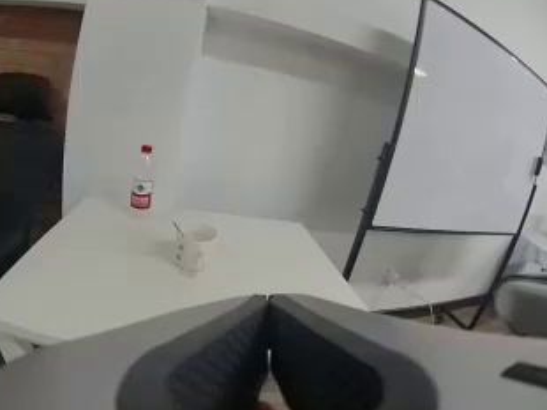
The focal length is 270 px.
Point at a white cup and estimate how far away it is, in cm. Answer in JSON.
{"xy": [194, 244], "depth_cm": 59.3}
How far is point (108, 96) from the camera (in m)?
0.830
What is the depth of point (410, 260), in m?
1.359
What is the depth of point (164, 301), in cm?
49.8
